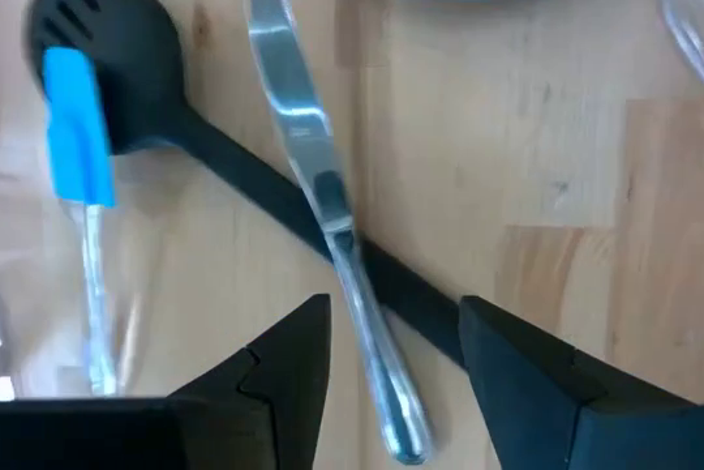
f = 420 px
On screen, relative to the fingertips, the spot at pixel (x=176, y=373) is lower.
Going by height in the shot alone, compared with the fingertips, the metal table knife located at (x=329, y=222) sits higher.
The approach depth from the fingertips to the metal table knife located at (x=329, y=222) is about 0.065m.
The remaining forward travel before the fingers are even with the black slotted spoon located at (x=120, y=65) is 0.081m.
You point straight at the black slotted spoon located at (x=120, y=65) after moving 0.104m to the left and 0.063m up.
